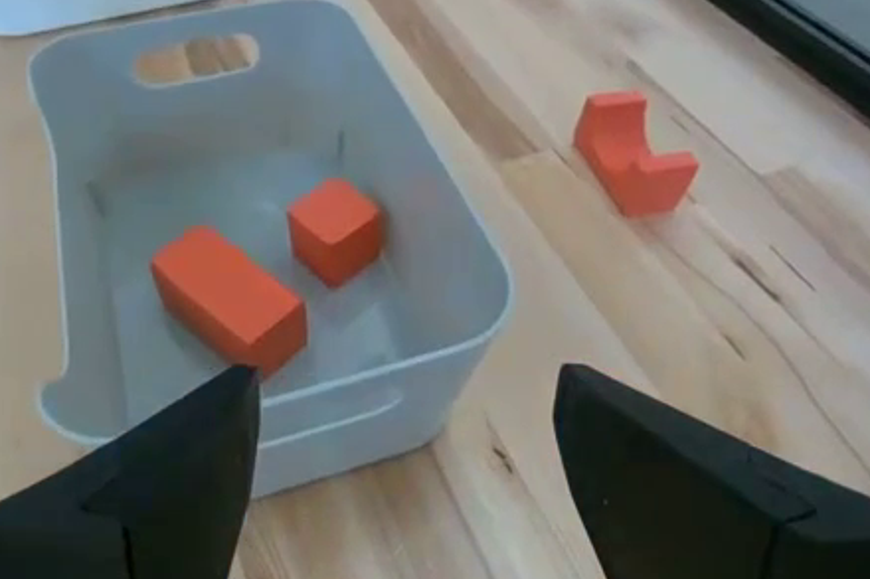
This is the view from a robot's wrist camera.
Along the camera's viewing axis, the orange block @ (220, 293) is 0.245m out.
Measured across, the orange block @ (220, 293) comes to 0.037m.
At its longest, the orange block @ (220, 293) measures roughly 0.067m.
